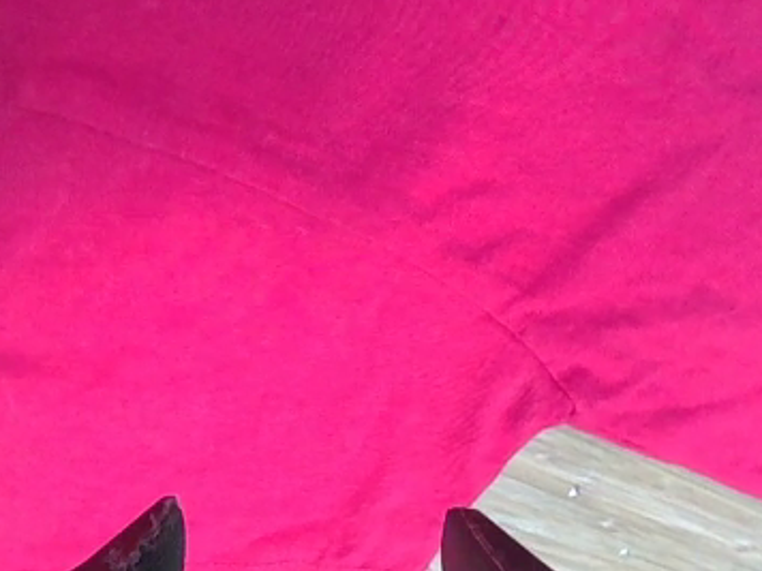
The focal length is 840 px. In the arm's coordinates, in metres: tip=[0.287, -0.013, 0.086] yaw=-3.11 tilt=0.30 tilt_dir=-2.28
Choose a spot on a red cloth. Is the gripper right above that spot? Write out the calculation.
Red cloth: pixel (257, 206)
Spot straight below the gripper: (259, 307)
Gap right in the image ~ 0.001 m
Gap up in the image ~ 0.027 m
Image right, in the arm's axes = (cos(yaw), sin(yaw)) = (cos(-3.11), sin(-3.11)) = (-1.000, -0.032)
Image up, in the arm's axes = (-sin(yaw), cos(yaw)) = (0.032, -1.000)
Move = gap right * image right + gap up * image up = 0.001 * (-1.000, -0.032) + 0.027 * (0.032, -1.000) = (0.000, -0.027) m
New position = tip + move = (0.287, -0.013) + (0.000, -0.027) = (0.287, -0.040) m
Length of the move = sqrt(0.000**2 + (-0.027)**2) = 0.027 m
Lined up (within 0.02 m)? 0.027 >= 0.02, so no
